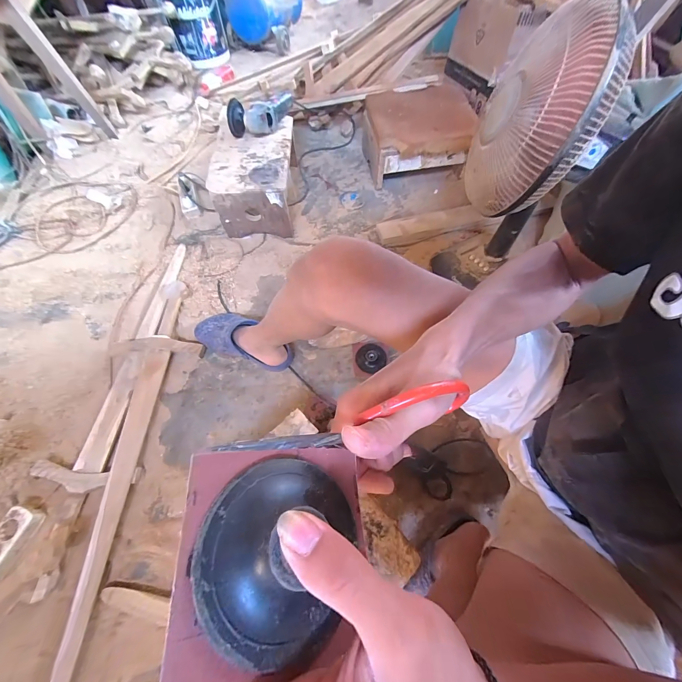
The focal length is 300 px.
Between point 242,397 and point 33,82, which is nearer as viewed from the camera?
point 242,397

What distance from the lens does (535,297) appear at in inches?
12.34

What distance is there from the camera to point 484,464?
0.686 m

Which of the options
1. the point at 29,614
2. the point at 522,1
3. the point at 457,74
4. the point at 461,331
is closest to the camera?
the point at 461,331

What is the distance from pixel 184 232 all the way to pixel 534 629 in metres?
1.201

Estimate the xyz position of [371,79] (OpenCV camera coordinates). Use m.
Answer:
(0.115, -0.993, 1.124)

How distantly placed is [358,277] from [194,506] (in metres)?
0.223

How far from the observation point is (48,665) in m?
0.540

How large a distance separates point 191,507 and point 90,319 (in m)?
1.000

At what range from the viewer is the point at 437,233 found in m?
1.004

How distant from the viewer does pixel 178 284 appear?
2.859 feet

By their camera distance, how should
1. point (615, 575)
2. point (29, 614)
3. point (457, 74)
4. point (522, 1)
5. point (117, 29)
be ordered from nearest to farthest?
point (615, 575) < point (29, 614) < point (522, 1) < point (457, 74) < point (117, 29)

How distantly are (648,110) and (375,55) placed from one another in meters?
0.868

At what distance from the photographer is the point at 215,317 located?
0.823 m

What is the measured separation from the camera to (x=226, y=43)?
5.270ft

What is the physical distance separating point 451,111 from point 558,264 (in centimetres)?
97.2

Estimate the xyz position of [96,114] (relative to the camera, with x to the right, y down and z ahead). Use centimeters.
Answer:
(-97.1, -90.0, 117.4)

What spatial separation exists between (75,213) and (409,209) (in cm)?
119.8

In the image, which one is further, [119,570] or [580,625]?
[119,570]

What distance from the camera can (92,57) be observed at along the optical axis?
1385mm

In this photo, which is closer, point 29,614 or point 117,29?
point 29,614

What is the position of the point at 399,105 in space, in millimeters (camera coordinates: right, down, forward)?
(202, -814, 1026)

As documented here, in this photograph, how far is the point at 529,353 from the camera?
37.7 cm
